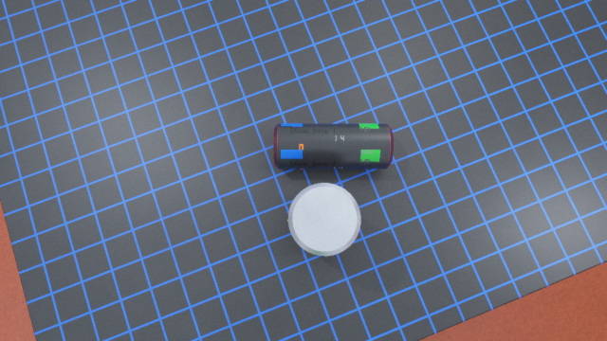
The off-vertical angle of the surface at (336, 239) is 90 degrees.
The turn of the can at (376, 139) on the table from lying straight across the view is 0 degrees.
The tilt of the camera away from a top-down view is 10 degrees.
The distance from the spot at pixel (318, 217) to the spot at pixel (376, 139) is 13.2 centimeters.
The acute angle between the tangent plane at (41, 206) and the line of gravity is 90 degrees.
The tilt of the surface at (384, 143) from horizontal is 6 degrees.
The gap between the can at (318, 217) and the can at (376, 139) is 3.0 centimeters.
